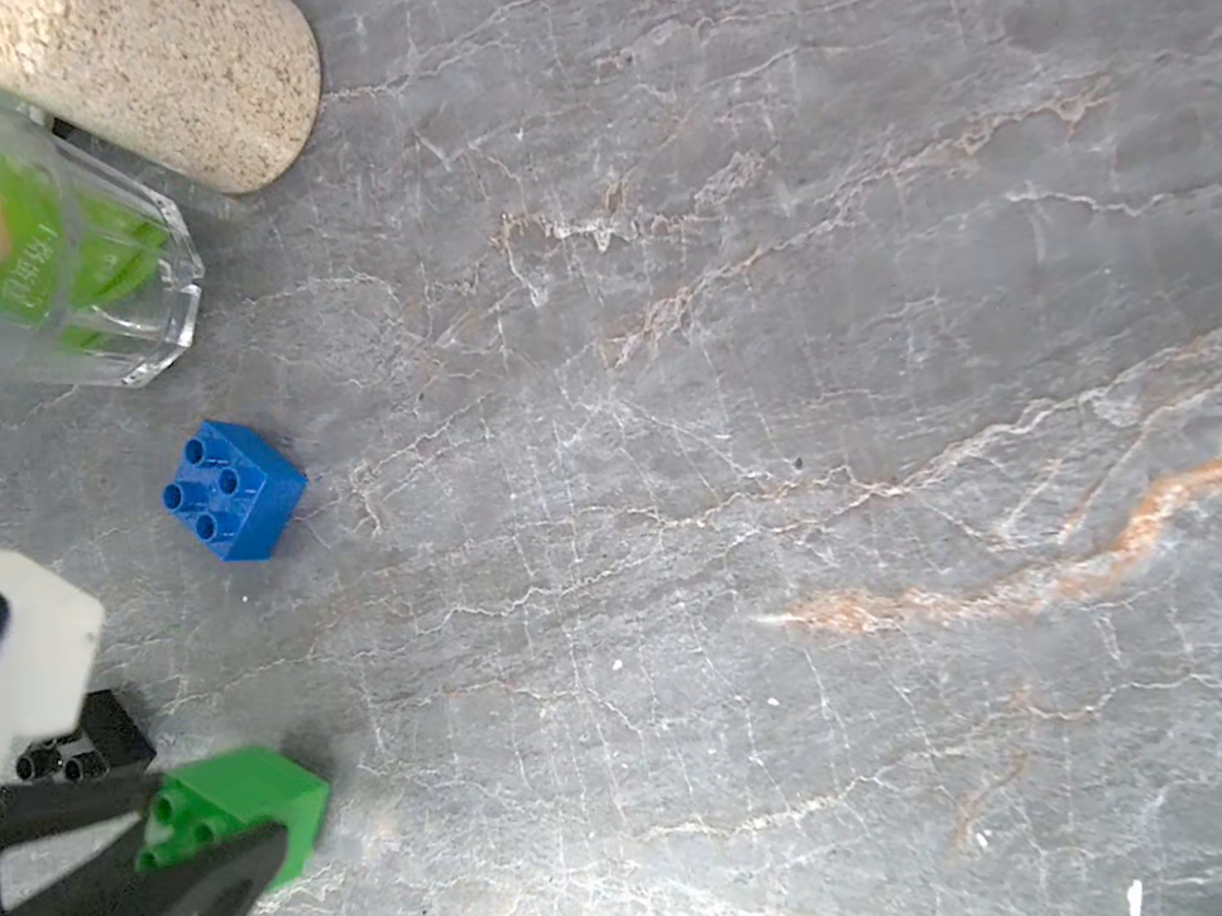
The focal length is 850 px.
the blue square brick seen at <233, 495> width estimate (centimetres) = 3.9
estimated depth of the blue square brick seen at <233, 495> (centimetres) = 26.6
